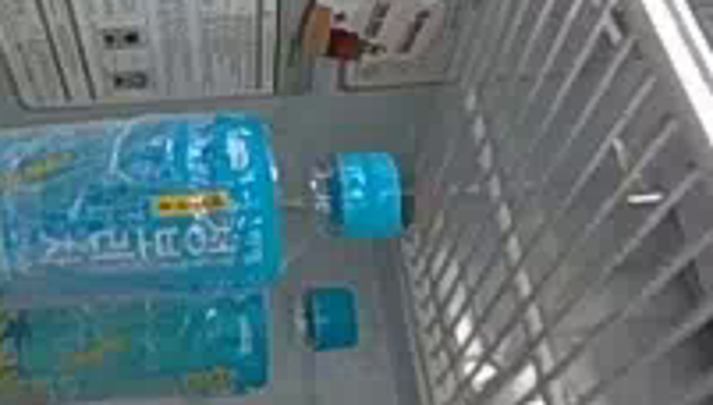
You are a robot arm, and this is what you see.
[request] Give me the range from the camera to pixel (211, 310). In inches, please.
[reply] Around 13.5 inches.
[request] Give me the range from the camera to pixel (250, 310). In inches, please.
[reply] Around 13.6 inches.
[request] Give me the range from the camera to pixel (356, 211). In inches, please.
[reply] Around 10.6 inches.
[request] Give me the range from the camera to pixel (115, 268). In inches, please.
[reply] Around 9.5 inches.
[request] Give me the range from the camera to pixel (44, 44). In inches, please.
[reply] Around 14.6 inches.
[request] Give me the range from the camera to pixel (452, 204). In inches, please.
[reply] Around 18.2 inches.
